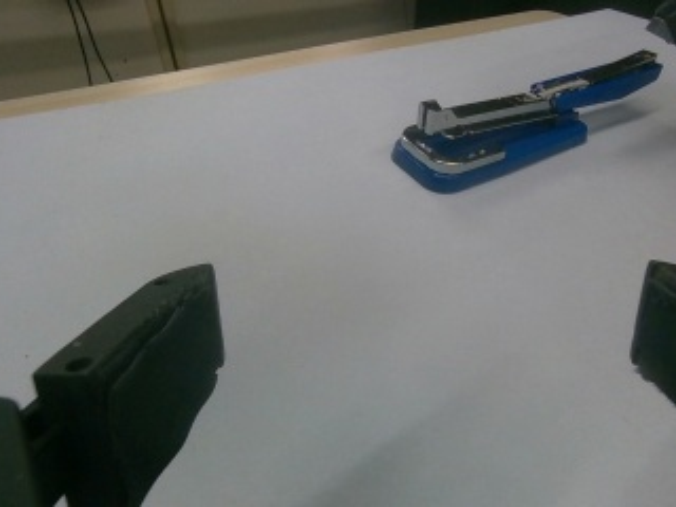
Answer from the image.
When you look at this photo, can you tell me which of the two, the point at <440, 30> or the point at <260, 161>, is positioned farther away from the camera that took it?
The point at <440, 30> lies farther out.
Looking at this photo, what's the depth of the point at <565, 167>?
Depth: 27.5 centimeters.
Check: the point at <607, 41> nearer than 81 centimeters to camera?
yes
